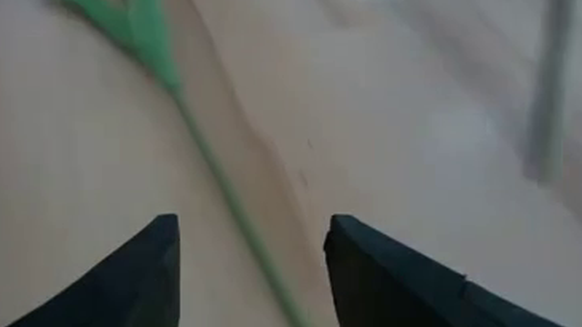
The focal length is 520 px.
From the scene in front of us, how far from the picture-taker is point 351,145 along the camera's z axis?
225 millimetres

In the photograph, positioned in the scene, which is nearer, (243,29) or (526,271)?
(526,271)

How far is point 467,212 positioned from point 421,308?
0.148 metres

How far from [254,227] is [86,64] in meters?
0.113

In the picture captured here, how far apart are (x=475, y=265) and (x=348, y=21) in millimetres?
151

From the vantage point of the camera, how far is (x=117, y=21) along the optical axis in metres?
0.244

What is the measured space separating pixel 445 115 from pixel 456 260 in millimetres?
79

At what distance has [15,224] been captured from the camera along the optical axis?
168 mm

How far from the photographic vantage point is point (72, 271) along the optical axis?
0.162 m

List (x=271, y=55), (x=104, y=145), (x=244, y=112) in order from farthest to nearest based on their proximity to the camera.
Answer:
(x=271, y=55), (x=244, y=112), (x=104, y=145)

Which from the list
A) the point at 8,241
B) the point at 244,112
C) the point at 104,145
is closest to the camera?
the point at 8,241

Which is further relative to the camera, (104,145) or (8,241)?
(104,145)

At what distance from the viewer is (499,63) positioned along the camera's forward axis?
0.287m

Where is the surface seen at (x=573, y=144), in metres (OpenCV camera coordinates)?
(0.125, -0.009, 0.253)

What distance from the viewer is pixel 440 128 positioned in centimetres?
24.4

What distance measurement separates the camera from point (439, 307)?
71 mm

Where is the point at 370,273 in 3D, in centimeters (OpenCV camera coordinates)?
(1.3, 1.8, 8.9)

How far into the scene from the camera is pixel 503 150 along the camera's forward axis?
24.1 centimetres

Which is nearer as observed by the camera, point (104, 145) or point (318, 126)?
point (104, 145)

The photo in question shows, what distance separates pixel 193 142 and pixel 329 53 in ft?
0.310

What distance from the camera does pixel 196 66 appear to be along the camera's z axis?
24.1cm

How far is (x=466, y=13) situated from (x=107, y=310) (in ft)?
0.987

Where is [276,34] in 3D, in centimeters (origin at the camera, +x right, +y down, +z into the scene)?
(-0.8, -6.7, 27.0)
